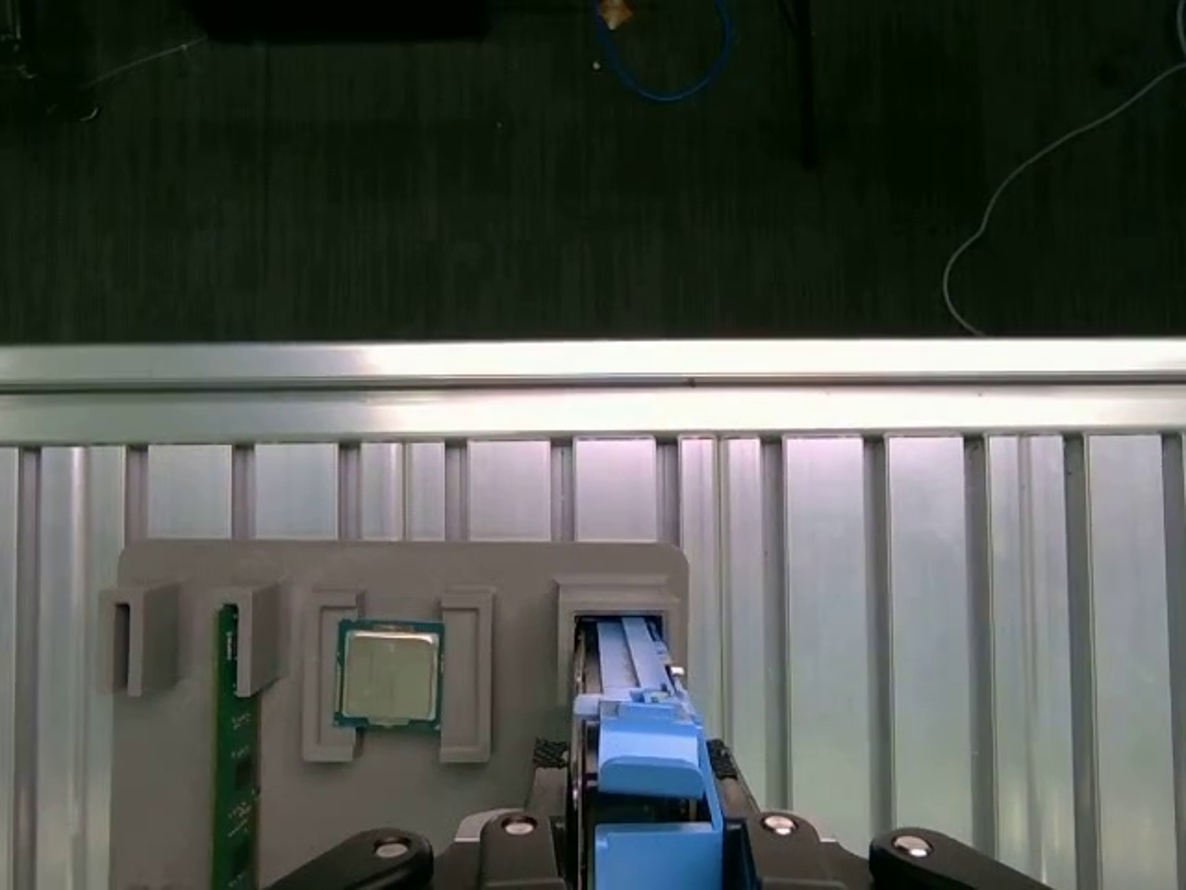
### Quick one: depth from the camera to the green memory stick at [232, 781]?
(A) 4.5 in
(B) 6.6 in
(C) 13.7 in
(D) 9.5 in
(D)

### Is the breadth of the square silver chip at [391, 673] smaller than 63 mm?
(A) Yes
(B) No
(A)

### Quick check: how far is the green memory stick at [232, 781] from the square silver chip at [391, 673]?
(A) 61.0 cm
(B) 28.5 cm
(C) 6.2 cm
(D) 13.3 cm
(C)

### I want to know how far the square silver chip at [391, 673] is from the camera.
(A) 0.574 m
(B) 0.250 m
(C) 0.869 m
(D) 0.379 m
(B)

